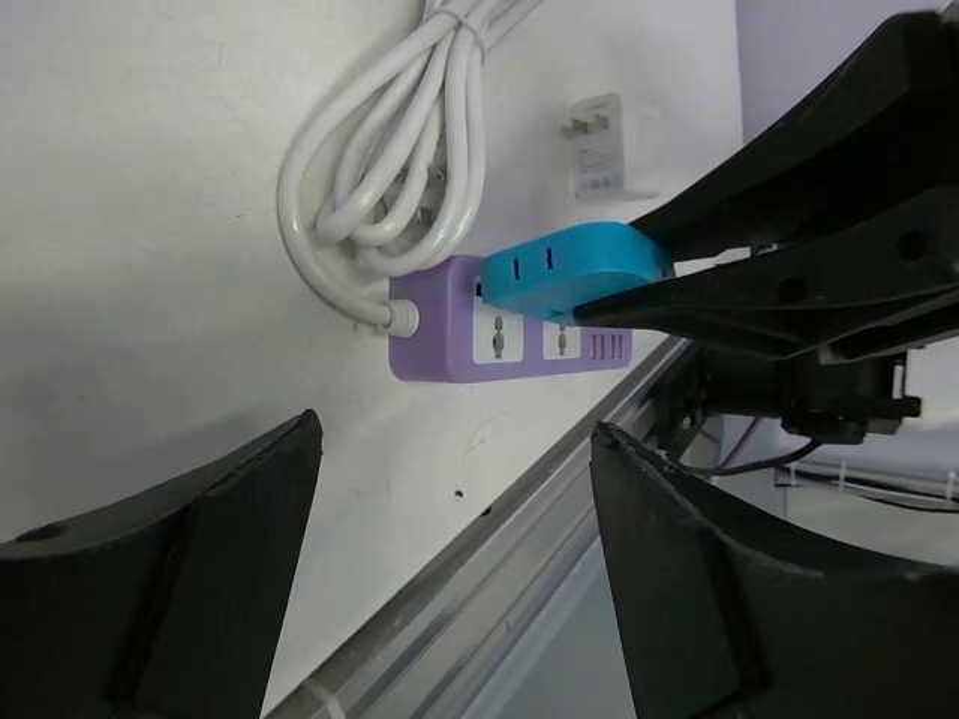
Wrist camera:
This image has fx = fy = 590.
### Taking the point where the gripper's fingers meet when closed as the origin, give the x, y, z location of the purple power strip in meters along the camera axes, x forward, y right, z up.
(0.068, 0.003, 0.026)

### What translation vector, in meters, points from the camera to the blue two-prong plug? Axes: x forward, y right, z up.
(0.178, 0.030, 0.030)

### From the spot where the gripper fingertips meet, where is the white charger? I want three numbers in meters, along the camera axes x forward, y right, z up.
(0.167, 0.081, 0.141)

